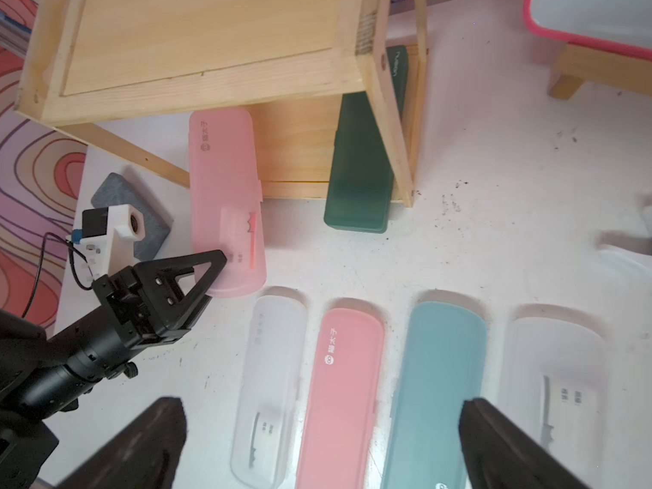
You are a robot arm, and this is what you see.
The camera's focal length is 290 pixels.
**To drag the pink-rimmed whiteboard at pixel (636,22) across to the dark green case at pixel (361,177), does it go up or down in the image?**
down

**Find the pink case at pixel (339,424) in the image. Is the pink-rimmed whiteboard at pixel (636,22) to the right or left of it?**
right

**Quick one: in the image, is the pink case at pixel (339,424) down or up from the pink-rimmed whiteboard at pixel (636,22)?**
down

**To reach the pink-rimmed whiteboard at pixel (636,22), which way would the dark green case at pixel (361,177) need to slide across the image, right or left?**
right

